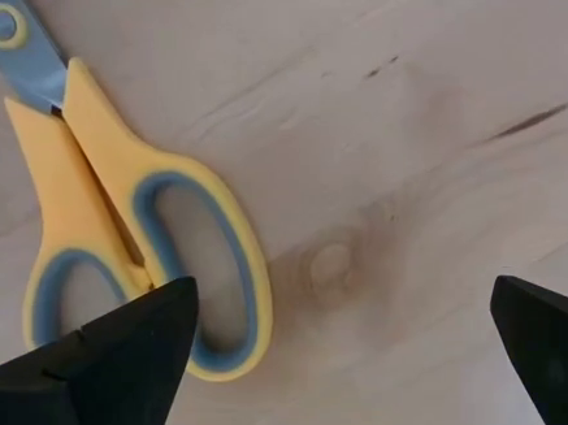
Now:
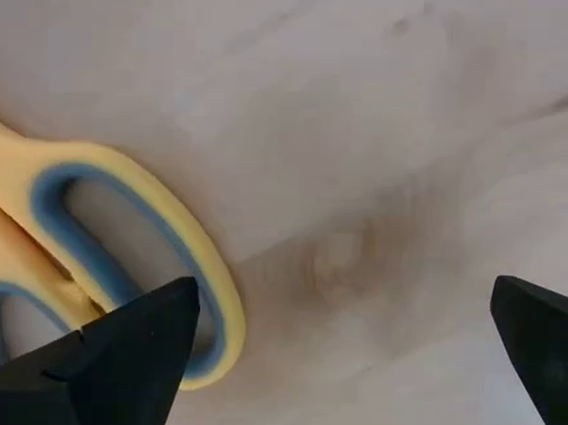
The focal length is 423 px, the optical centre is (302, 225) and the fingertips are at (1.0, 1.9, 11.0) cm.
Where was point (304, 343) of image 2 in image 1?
[308, 342]
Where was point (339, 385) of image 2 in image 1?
[339, 379]
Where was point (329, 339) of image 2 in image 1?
[329, 338]
